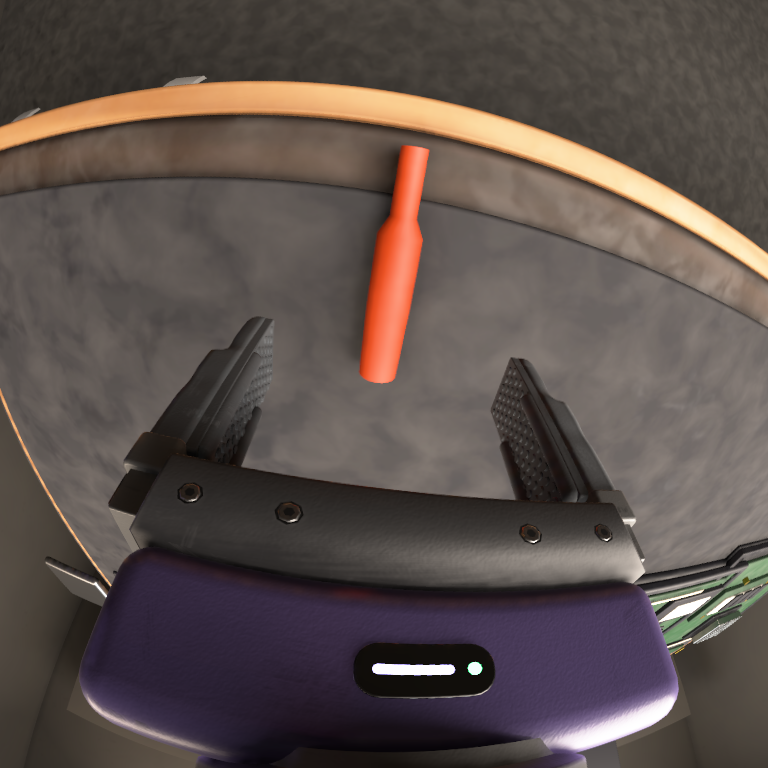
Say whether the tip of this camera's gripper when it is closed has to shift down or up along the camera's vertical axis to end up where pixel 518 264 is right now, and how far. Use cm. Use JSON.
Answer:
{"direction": "up", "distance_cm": 6.1}

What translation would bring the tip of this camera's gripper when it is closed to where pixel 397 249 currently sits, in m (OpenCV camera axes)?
(0.004, -0.059, 0.026)

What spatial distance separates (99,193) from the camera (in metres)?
0.171

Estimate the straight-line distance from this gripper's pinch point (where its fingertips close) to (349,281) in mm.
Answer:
79

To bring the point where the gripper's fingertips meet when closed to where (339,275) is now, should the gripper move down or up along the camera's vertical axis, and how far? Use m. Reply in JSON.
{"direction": "up", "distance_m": 0.054}

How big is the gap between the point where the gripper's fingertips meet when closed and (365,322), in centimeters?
6.3

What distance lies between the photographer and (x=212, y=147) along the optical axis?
0.171 m

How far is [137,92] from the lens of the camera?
14.0 centimetres

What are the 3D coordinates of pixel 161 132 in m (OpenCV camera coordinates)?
(-0.130, -0.147, 0.162)

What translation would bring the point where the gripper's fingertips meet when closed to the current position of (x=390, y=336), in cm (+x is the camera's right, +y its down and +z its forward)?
(0.1, -1.9, 5.1)

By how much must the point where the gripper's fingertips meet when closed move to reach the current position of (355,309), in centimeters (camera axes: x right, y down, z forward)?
(-1.9, -3.7, 6.5)

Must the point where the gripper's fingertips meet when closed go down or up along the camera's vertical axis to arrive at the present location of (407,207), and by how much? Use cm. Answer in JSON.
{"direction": "up", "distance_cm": 8.0}

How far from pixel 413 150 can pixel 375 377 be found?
0.409 feet

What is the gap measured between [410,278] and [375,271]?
0.060 ft

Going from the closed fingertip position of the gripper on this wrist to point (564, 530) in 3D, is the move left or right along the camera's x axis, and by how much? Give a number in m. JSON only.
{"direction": "right", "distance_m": 0.033}

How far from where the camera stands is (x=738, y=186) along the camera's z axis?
2.304ft

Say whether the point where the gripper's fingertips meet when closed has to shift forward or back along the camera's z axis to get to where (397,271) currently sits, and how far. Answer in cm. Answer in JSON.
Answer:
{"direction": "forward", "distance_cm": 3.2}

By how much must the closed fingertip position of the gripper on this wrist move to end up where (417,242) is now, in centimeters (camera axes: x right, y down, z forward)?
(1.4, -6.4, 2.8)

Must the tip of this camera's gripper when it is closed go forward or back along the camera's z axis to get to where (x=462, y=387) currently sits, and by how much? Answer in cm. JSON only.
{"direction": "forward", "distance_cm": 9.4}

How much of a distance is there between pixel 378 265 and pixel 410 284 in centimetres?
1.9
